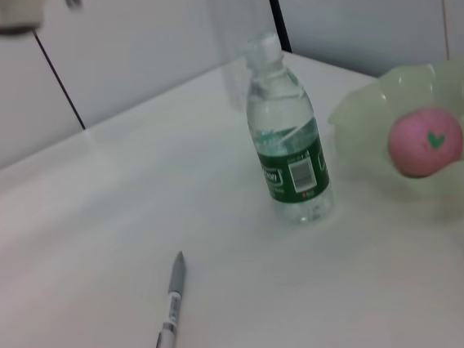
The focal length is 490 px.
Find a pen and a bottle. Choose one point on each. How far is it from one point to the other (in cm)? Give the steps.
Pen: at (167, 335), depth ≈ 38.9 cm
Bottle: at (280, 114), depth ≈ 41.6 cm
Offset across the image ≈ 19.7 cm
Depth offset = 41.6 − 38.9 = 2.7 cm
Distance = √(offset across the image² + depth offset²) = √(19.7² + 2.7²) = 19.9 cm
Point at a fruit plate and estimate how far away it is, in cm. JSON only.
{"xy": [458, 86], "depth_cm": 53.8}
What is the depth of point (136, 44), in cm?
83.6
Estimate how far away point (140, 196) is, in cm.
60.0
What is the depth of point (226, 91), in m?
0.803
